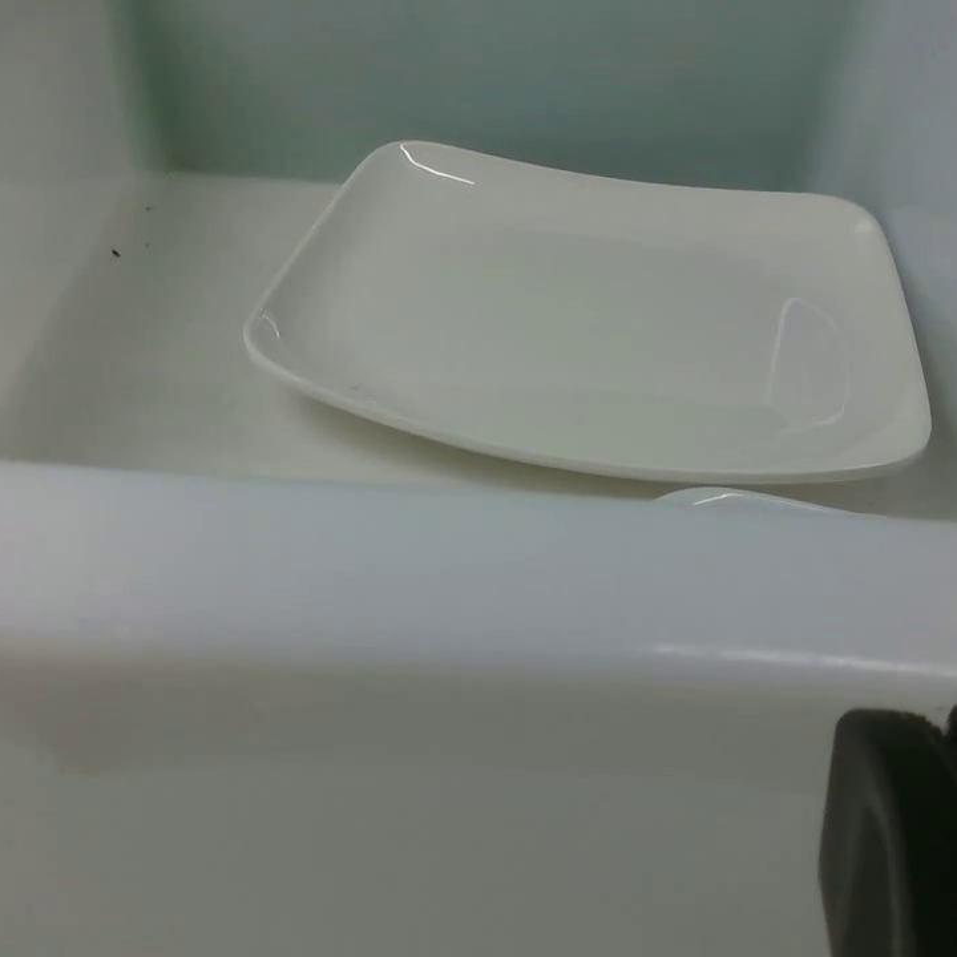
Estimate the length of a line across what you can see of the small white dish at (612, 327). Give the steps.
Actual size ≈ 24.6 cm
Edges: (280, 277), (919, 362)
Size in the image = √((919 - 280)² + (362 - 277)²) = 645 px
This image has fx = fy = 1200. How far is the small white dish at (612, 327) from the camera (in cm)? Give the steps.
Depth = focal length × actual size / size in the image = 1200 × 24.6 / 645 = 45.8 cm
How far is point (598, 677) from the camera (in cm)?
12.9
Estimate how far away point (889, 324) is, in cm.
47.1
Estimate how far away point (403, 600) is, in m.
0.131
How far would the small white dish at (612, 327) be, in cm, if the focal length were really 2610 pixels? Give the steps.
Depth = focal length × actual size / size in the image = 2610 × 24.6 / 645 = 99.5 cm
